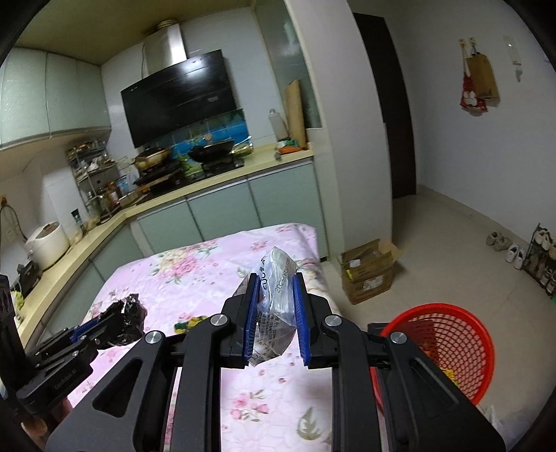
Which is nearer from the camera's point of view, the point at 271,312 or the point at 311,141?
the point at 271,312

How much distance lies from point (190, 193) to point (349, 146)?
870 millimetres

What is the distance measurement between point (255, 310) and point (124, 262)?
1.237 m

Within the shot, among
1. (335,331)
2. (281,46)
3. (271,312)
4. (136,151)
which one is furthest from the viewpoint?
(136,151)

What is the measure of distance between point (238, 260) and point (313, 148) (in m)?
0.832

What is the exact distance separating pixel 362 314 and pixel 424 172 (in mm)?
1785

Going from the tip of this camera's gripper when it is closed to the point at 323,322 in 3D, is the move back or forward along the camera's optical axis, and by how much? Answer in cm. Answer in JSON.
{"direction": "back", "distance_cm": 5.2}

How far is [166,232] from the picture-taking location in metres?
1.183

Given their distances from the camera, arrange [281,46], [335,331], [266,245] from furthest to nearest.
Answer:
[281,46], [266,245], [335,331]

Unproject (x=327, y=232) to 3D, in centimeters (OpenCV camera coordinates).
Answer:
(33.2, 2.3, 134.8)

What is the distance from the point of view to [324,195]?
117.8 cm

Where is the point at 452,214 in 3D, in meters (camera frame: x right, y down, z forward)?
(1.653, -0.136, 1.502)

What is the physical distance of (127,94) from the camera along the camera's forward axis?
3.597 feet

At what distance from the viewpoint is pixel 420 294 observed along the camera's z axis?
0.974 metres

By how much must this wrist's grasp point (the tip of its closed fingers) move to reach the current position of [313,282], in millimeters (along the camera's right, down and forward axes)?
(68, 64, 255)

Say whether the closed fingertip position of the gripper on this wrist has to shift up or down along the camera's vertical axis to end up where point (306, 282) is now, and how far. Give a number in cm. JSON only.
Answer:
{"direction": "down", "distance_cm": 6.3}

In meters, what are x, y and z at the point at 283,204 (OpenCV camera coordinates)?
(0.044, -0.139, 1.242)

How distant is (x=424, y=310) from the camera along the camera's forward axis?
26.9 cm

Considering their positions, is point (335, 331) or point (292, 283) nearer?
point (335, 331)

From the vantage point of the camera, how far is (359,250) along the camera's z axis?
1.116m

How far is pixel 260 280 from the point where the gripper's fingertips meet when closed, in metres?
0.016

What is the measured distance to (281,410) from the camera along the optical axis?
186 millimetres

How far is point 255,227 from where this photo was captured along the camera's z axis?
126.9 cm

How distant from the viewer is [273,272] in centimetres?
11.8

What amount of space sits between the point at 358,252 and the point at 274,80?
1.403m

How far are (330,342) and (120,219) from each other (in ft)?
4.372
